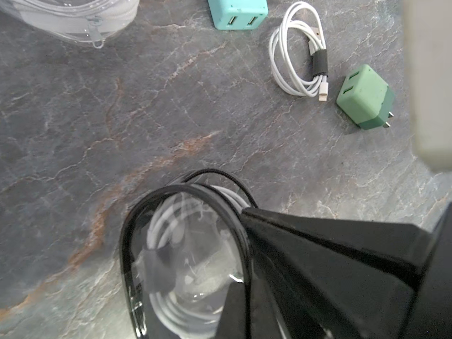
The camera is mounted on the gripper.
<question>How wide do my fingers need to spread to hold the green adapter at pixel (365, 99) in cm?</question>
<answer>around 5.4 centimeters</answer>
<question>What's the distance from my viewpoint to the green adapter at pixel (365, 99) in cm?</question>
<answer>around 22.2 centimeters</answer>
